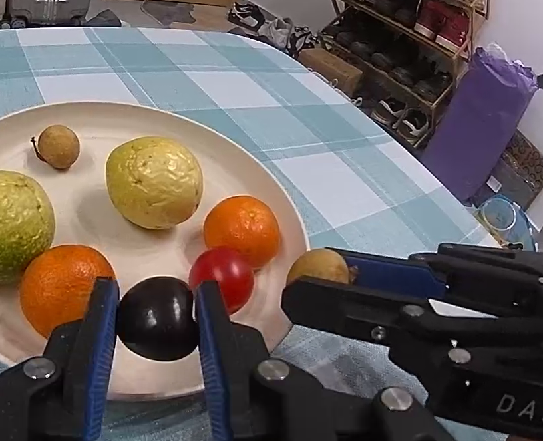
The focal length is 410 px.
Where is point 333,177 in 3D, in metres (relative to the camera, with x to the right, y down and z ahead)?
(0.052, -0.035, 0.337)

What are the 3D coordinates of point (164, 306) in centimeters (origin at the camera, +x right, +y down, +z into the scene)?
(-2.9, 2.4, 11.0)

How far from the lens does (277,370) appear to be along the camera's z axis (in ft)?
0.278

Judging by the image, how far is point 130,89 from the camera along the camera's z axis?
0.322 m

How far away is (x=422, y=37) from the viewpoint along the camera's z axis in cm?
139.0

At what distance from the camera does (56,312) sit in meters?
0.130

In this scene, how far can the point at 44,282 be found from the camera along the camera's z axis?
12.9 centimetres

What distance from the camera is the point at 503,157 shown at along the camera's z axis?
1.395 m

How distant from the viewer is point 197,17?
1981 mm

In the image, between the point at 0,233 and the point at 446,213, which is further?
the point at 446,213

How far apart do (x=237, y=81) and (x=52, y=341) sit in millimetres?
367

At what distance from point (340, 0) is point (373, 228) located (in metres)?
1.820

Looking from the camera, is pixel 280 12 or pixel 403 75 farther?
pixel 280 12

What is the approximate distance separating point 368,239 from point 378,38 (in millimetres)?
1618

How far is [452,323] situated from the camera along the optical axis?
0.386ft

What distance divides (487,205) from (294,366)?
1075 millimetres

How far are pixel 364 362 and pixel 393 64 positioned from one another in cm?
157.1

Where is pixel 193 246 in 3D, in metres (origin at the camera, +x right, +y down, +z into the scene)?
(-0.041, 0.014, 0.218)

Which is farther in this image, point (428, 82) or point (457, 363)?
point (428, 82)

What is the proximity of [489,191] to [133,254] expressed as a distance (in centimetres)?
159.6

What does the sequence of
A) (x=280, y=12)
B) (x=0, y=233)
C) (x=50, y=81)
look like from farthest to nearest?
(x=280, y=12), (x=50, y=81), (x=0, y=233)

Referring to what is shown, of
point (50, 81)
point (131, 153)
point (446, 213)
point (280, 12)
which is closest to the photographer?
point (131, 153)

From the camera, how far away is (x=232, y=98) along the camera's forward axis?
37.4 cm
